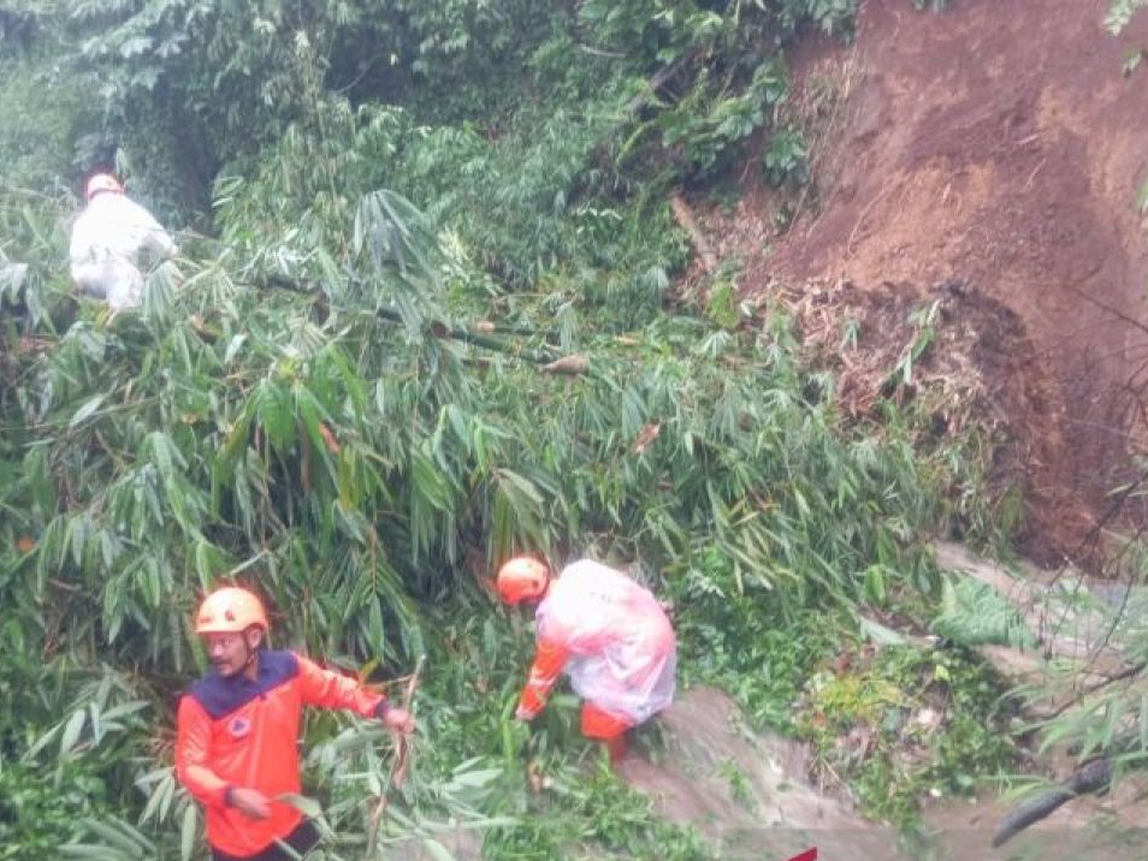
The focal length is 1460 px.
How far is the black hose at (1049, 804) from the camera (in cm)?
452.3
